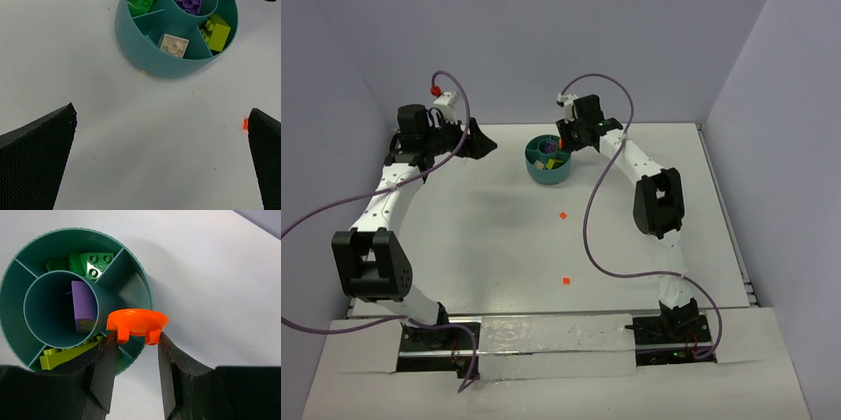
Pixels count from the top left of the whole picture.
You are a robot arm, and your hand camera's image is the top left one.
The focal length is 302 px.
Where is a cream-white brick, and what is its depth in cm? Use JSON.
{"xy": [174, 45], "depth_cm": 37.1}
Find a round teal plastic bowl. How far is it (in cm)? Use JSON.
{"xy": [157, 58], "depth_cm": 34.9}
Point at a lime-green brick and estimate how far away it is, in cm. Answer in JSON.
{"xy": [215, 31], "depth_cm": 35.0}
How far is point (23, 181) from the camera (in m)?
0.10
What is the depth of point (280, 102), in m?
0.48
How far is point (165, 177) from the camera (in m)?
0.38
